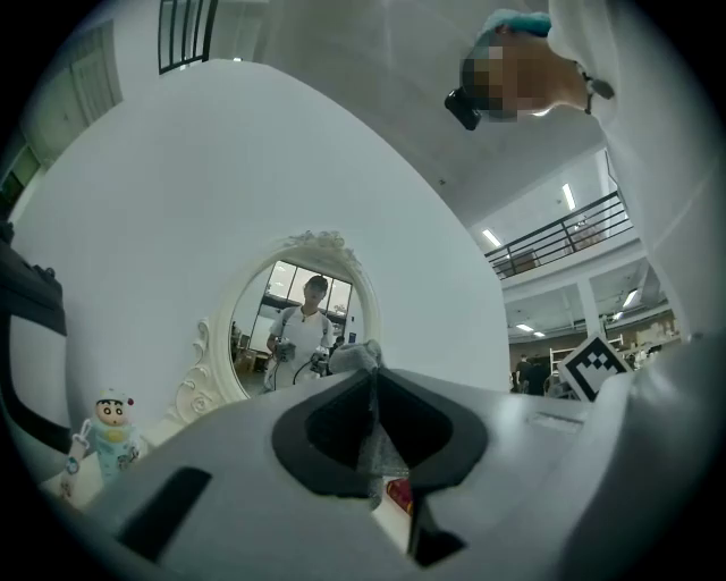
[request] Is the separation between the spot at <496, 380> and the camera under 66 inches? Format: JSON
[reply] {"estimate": true}
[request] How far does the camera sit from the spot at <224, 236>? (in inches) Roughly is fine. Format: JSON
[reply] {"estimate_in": 18}
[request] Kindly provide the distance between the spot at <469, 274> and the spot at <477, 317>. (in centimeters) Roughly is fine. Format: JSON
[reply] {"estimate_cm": 32}
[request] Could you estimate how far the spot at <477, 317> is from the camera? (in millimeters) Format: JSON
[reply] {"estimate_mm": 1065}
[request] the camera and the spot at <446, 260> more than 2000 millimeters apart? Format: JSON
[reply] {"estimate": false}
